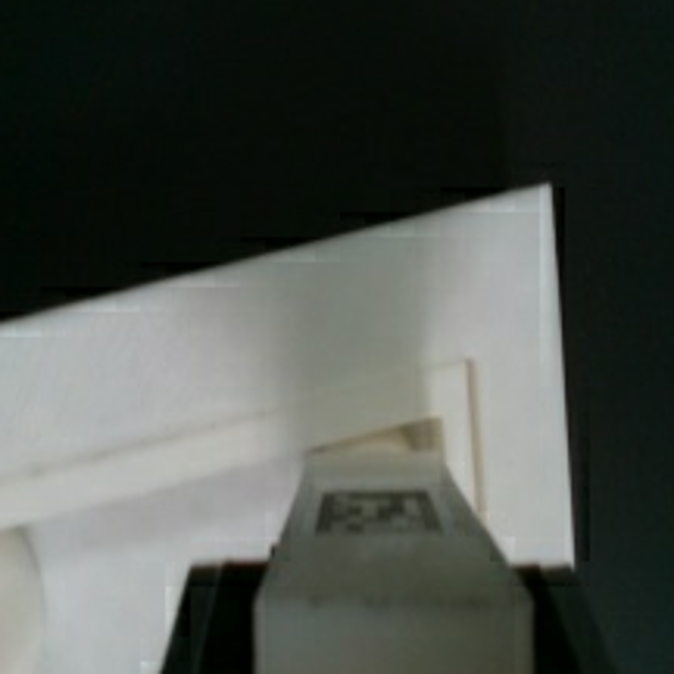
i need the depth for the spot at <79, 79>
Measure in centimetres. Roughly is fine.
14
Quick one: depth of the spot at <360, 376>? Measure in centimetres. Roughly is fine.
11
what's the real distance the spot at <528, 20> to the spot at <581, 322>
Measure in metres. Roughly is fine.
0.05
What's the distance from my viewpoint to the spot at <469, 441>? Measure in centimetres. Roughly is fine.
11
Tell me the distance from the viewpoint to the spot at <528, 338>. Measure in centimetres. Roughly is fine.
11
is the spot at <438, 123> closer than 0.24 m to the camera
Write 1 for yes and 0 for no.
1
